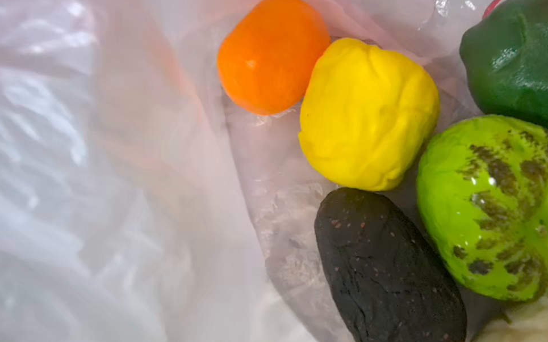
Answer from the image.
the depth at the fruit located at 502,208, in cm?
12.3

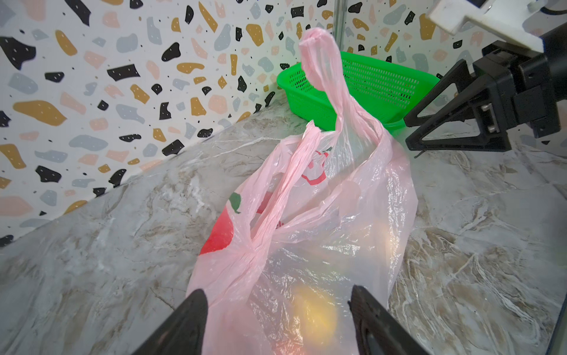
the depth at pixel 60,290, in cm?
35.1

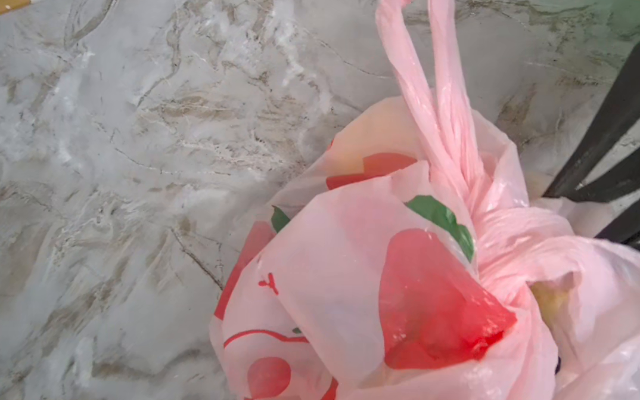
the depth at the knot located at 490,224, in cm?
16.0

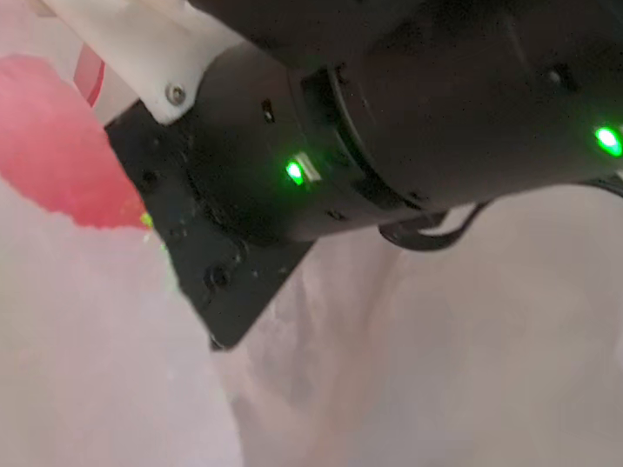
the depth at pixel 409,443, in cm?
27.6

